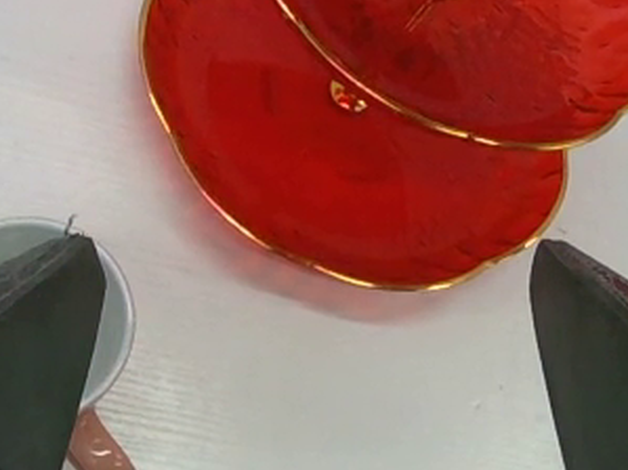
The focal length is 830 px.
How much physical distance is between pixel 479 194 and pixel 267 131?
11.7 cm

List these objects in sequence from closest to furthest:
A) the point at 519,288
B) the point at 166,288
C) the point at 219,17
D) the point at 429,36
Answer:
the point at 429,36
the point at 166,288
the point at 219,17
the point at 519,288

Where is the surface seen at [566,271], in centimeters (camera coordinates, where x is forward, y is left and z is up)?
(12.8, -3.9, -0.6)

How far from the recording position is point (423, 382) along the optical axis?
408mm

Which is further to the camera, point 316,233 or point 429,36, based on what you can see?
point 316,233

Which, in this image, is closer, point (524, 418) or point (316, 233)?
point (316, 233)

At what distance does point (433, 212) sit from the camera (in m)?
0.423

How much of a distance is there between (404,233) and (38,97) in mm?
188

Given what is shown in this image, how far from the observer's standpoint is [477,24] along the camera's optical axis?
1.117 feet

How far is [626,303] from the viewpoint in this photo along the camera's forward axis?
108mm

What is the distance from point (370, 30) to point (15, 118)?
0.576ft

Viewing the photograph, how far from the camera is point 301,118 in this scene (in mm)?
424

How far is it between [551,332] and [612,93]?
0.705 ft

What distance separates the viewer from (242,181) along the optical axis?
385 mm

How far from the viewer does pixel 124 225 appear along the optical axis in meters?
0.384

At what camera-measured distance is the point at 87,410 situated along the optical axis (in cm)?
28.2

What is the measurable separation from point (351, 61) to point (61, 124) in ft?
0.557

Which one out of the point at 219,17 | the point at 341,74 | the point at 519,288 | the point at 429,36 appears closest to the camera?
the point at 341,74

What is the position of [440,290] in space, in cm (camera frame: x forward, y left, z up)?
(42.8, -6.5, -2.8)

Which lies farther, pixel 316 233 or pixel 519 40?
pixel 316 233

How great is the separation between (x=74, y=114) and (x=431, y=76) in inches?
7.00

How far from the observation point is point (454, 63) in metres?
0.326

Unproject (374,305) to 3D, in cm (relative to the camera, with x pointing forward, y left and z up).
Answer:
(41.3, -3.0, -3.4)
